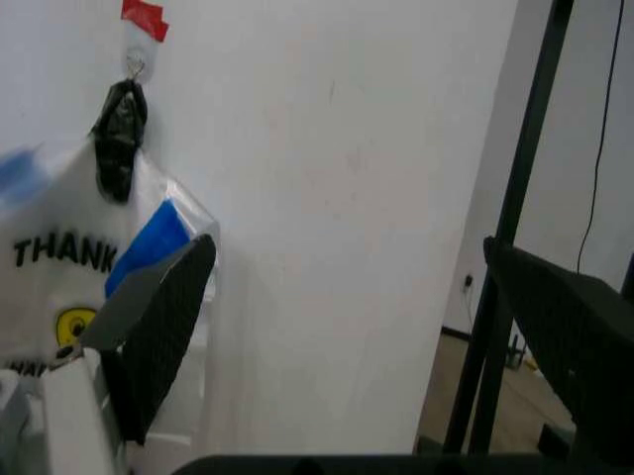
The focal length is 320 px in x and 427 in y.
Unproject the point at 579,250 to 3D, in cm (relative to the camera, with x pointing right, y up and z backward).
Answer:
(189.5, -5.9, -225.4)

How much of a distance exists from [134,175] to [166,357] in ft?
1.266

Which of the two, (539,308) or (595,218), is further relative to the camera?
(595,218)

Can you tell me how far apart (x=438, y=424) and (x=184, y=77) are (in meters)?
1.508

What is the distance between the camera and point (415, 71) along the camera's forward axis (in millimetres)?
466

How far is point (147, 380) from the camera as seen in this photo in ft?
0.255

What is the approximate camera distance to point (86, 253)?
434 mm

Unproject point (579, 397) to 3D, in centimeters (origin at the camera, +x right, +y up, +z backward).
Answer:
(6.8, -3.0, -8.1)

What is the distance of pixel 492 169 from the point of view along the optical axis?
2341 millimetres

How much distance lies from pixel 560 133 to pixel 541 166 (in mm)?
213

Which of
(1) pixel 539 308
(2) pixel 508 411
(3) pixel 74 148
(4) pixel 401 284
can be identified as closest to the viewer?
(1) pixel 539 308

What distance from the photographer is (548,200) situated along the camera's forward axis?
222.6 centimetres

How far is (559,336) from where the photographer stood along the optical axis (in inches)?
3.41

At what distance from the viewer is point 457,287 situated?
2.579 m

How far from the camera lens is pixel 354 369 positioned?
19.56 inches

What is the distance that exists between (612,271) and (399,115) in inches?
105.86

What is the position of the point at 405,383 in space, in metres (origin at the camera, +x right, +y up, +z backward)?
(0.148, -0.171, -0.508)

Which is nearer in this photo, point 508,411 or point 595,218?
point 508,411

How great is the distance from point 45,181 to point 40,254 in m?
0.077

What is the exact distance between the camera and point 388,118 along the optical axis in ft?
1.537

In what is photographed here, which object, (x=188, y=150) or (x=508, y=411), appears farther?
(x=508, y=411)

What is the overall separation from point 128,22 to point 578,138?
276.3 cm

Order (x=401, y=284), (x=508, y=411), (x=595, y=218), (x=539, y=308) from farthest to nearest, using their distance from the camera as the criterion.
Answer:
(x=595, y=218)
(x=508, y=411)
(x=401, y=284)
(x=539, y=308)
